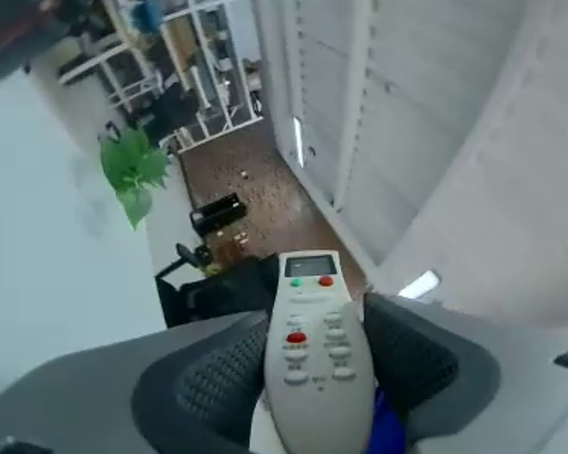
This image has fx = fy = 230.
Q: What distance is the spot at (315,171) from the camera at? (in centimetres)
A: 507
Q: the camera and the spot at (244,293) more than 90cm apart?
A: yes
Q: Please determine how far apart the spot at (477,180) and the spot at (483,93) are. (in centimetres)
A: 78
Q: Please verify whether the lens is less than 50cm from the spot at (500,105).
A: no
Q: What's the length of the vector from the spot at (315,171) to the spot at (471,115)? (in centimetres)
A: 385
Q: How far off is the spot at (244,293) from the spot at (500,105)? (in centimetres)
A: 211
Q: Say whether the spot at (471,115) sits closer to the lens than the spot at (477,180) does.
A: yes
